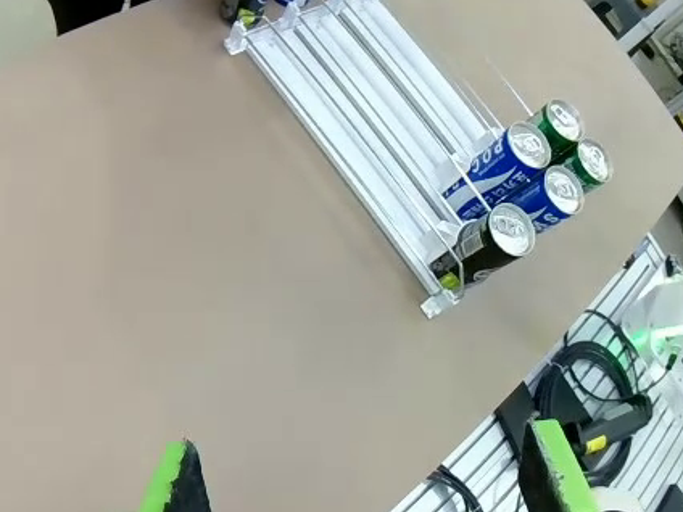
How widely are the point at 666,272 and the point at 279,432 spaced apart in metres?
0.843

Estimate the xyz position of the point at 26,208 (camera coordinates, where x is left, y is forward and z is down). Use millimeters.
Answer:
(291, 486, -45)

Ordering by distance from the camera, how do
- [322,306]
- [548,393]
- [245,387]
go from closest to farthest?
1. [245,387]
2. [322,306]
3. [548,393]

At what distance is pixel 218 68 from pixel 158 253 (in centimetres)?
22.5

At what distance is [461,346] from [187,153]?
34.9 cm

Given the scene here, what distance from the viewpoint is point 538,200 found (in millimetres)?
547

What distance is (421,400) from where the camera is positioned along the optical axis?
0.572m

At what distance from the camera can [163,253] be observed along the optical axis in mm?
523

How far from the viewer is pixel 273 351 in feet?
1.745

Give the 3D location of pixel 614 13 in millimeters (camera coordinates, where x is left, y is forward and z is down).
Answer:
(-1191, 2198, -1053)

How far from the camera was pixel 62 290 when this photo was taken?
18.76 inches

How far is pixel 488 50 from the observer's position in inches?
31.15

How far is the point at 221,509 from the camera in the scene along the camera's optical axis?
467 millimetres

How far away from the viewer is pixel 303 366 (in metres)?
0.540

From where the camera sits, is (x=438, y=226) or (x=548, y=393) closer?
(x=438, y=226)

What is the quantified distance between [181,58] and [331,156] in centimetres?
19.8

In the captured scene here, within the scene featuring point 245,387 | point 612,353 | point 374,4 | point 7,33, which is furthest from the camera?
point 7,33

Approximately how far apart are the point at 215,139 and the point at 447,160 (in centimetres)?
27.2

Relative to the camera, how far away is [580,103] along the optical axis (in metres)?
0.836

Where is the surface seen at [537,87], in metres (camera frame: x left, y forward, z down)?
(-0.289, 0.805, -0.248)

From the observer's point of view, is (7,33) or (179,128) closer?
(179,128)

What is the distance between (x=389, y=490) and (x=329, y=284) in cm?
21.1
